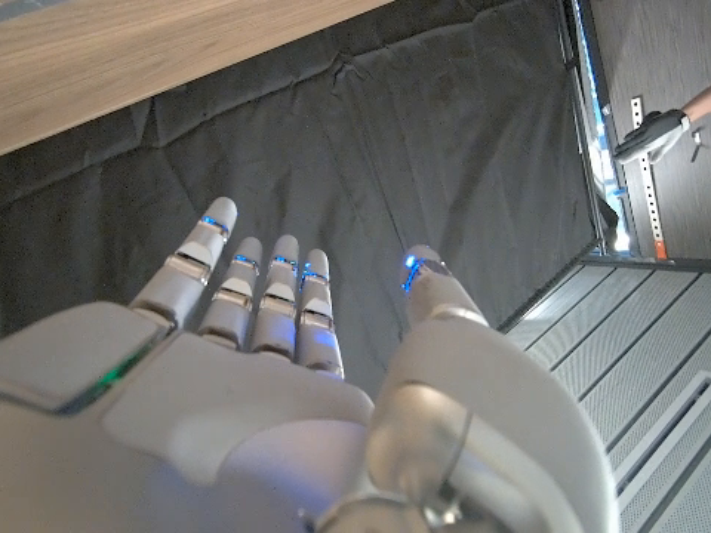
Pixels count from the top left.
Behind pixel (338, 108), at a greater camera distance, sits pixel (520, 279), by 32 cm.
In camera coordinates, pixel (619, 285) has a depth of 201 cm.
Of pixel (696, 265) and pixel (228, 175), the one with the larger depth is pixel (696, 265).
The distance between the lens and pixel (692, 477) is 113 cm.
